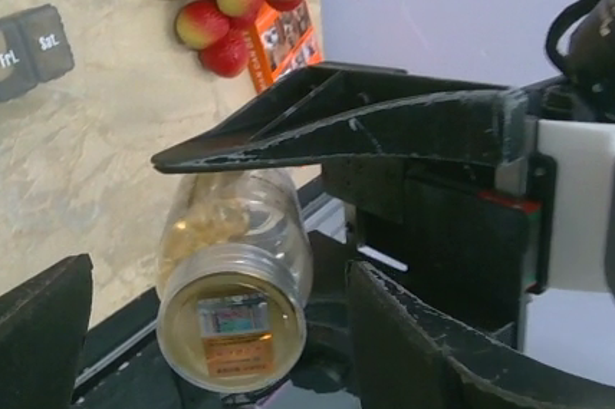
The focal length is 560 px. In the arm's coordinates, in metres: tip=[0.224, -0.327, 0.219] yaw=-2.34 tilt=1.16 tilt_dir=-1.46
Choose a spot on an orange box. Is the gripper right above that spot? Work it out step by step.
Orange box: at (285, 42)
Where the gripper would land: (216, 269)
Offset right in the image: about 0.355 m
Offset up in the image: about 0.132 m
Image right, in the arm's axes = (cos(yaw), sin(yaw)) = (cos(-2.34), sin(-2.34)) = (-0.696, -0.718)
Image up, in the arm's axes = (-sin(yaw), cos(yaw)) = (0.718, -0.696)
Move = offset right * image right + offset up * image up = 0.355 * (-0.696, -0.718) + 0.132 * (0.718, -0.696) = (-0.152, -0.347) m
New position = tip + move = (0.224, -0.327) + (-0.152, -0.347) = (0.072, -0.674) m
Distance to move = sqrt((-0.152)^2 + (-0.347)^2) = 0.379 m
Lined up (within 0.02 m)? 0.379 >= 0.02, so no
